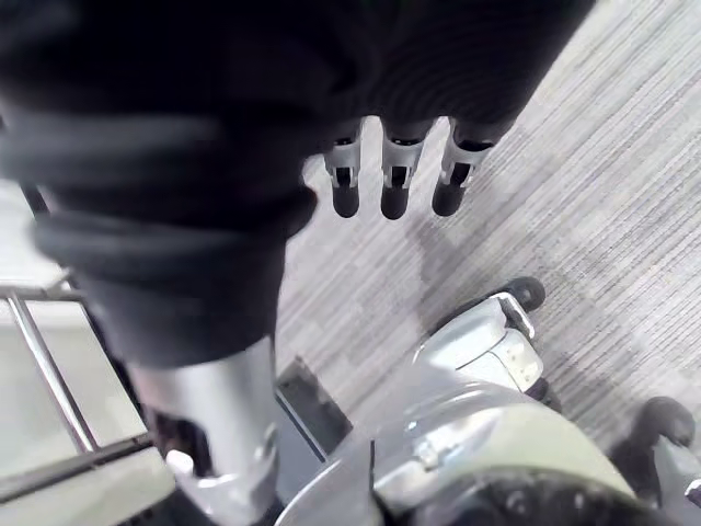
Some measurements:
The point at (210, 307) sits 6.3 cm from the camera.
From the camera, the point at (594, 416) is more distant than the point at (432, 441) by 39.8 cm.
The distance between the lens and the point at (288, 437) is 57.5 cm.
